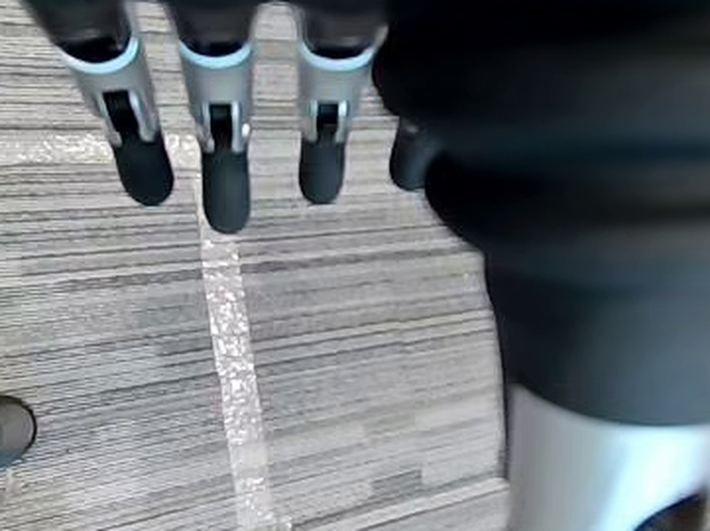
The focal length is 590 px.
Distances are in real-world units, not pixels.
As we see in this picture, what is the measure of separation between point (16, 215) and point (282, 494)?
372 mm

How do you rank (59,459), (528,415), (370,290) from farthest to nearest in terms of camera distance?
(370,290), (59,459), (528,415)

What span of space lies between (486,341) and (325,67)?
25.60 inches

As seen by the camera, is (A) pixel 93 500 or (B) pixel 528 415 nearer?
(B) pixel 528 415

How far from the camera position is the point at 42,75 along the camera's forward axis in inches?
21.37

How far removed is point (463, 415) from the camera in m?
0.71

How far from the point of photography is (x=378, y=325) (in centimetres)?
67.8

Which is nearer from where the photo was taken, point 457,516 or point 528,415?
point 528,415

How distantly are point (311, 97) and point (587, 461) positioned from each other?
10.5 cm

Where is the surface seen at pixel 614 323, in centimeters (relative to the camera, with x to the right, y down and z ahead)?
(2.8, 0.6, 6.7)

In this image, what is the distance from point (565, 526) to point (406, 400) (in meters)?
0.61

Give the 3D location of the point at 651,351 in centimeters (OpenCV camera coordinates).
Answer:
(3.1, 0.9, 6.6)

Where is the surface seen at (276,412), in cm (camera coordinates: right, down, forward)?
(-8.2, 15.2, 60.3)

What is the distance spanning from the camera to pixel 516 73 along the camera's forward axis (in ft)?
0.18

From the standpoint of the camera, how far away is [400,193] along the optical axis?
2.360ft

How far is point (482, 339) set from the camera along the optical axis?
29.37 inches

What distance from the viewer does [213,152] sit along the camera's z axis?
15.0 cm

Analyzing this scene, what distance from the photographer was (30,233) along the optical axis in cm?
51.6

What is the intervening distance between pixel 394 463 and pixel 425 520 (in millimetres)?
79

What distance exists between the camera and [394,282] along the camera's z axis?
696 mm

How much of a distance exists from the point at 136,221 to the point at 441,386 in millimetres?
392

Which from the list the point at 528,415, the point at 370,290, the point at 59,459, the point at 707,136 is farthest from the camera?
the point at 370,290
